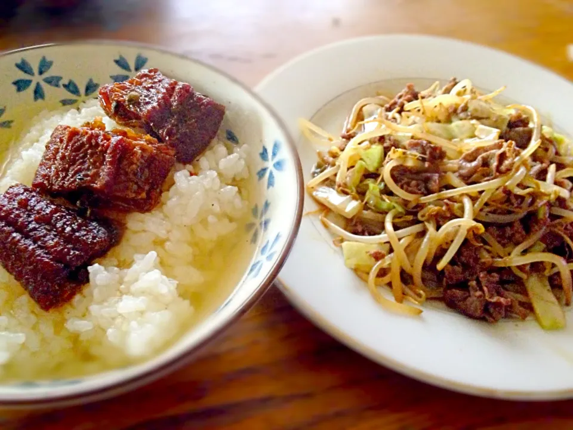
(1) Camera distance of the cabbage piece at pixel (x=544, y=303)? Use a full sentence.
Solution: The cabbage piece at pixel (x=544, y=303) has a depth from the camera of 33 centimeters.
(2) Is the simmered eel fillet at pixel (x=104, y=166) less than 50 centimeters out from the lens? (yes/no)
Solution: yes
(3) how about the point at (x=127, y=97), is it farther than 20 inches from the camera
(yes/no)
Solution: no
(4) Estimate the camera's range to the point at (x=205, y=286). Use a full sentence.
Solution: Measured from the camera, the point at (x=205, y=286) is 28 centimeters away.
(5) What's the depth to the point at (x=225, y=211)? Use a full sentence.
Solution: The point at (x=225, y=211) is at a depth of 29 centimeters.
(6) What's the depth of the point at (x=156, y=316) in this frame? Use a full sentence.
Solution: The estimated depth of the point at (x=156, y=316) from the camera is 25 centimeters.
